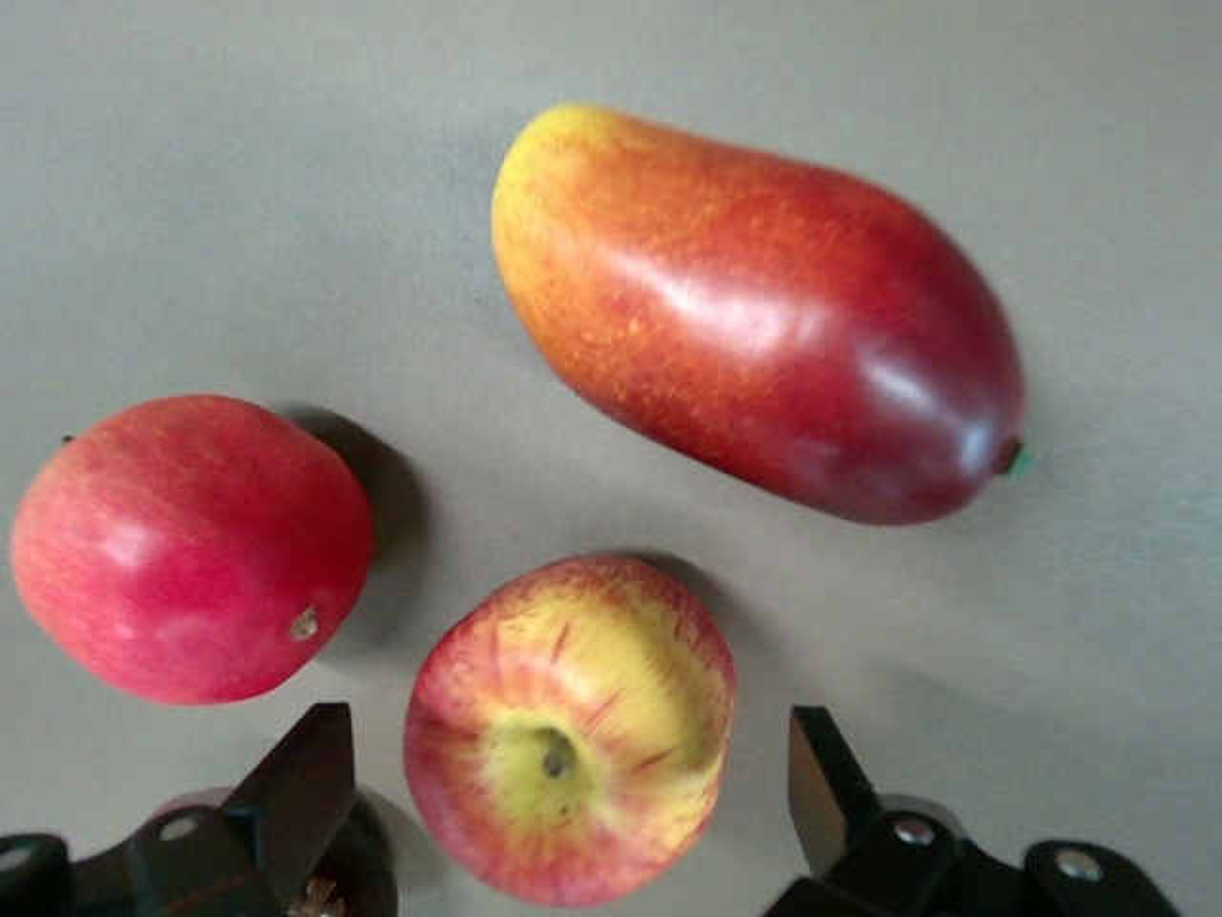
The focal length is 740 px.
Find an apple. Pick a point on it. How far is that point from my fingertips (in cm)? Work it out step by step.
Where the fingertips would meet: at (570, 746), depth ≈ 16.4 cm
Apple: at (566, 734), depth ≈ 14.7 cm
Ahead = object depth - fingertip depth = 14.7 - 16.4 = -1.7 cm
Right of the fingertips ≈ 0.0 cm
Down from the fingertips ≈ -0.9 cm
Distance = √(ahead² + right² + down²) = √((-1.7)² + 0.0² + (-0.9)²) = 1.9 cm
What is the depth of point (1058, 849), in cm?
10.0
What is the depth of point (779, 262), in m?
0.130
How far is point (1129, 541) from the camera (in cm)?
17.3
